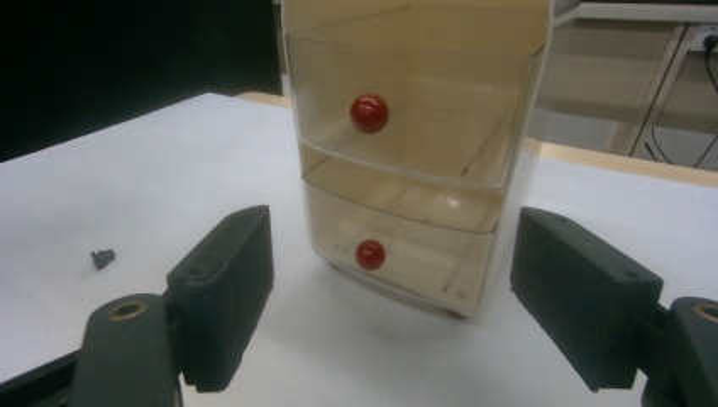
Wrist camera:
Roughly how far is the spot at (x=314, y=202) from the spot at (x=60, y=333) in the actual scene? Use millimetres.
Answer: The distance is about 183 millimetres.
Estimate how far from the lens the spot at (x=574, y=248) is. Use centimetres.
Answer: It's 6.4 centimetres away.
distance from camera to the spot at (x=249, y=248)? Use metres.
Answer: 0.083 metres, roughly.
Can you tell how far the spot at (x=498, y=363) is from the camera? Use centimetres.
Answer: About 21.2 centimetres.
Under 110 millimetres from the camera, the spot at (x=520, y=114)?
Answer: no
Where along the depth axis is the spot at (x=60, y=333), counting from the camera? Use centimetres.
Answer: Close to 23.5 centimetres.
